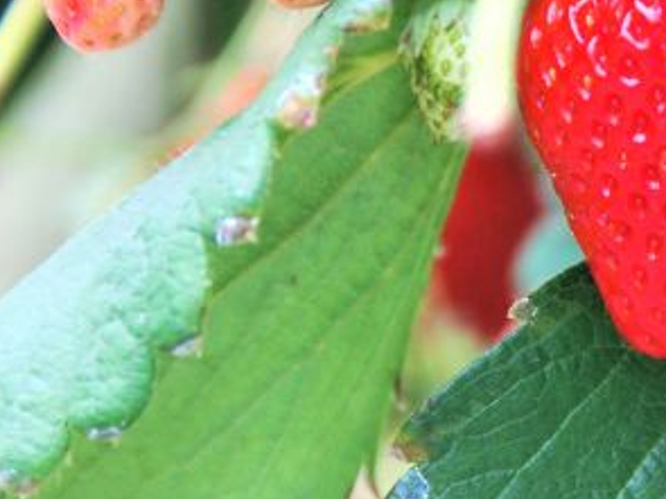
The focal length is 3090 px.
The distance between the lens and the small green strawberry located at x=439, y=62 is 35 centimetres.
